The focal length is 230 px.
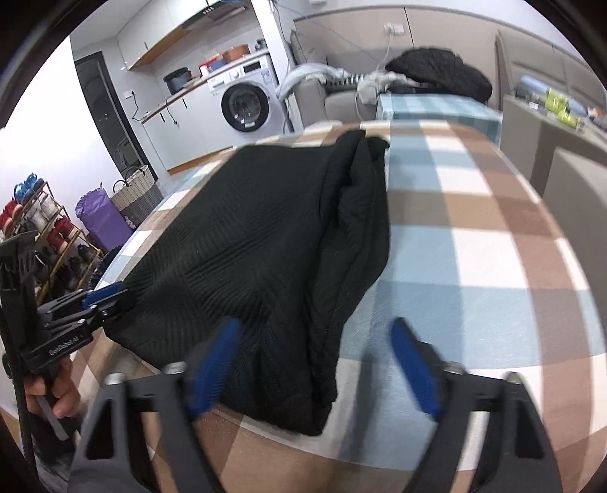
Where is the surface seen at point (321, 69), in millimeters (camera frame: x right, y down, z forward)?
(72, -1613, 1454)

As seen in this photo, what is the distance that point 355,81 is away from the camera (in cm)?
149.7

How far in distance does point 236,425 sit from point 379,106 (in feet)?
5.60

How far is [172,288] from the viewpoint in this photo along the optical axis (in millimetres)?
222

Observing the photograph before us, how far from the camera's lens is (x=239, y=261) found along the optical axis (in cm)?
23.0

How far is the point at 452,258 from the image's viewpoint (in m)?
0.18

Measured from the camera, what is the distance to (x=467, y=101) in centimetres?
101.7

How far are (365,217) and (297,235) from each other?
0.207 feet

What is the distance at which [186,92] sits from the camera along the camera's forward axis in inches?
71.88

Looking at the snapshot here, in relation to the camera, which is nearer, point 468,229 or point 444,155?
point 468,229

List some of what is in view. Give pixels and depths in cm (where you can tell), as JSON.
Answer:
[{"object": "garment", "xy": [266, 243], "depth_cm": 24.0}, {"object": "shoe rack", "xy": [42, 235]}]

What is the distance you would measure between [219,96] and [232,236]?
8.068 ft

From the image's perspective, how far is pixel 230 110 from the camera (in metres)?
1.91

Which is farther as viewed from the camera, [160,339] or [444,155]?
[444,155]

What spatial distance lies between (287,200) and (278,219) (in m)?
0.04

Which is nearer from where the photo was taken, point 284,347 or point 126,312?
point 284,347

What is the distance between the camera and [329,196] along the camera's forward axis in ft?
0.73

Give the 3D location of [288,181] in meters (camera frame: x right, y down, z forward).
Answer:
(-0.034, -0.116, 0.322)
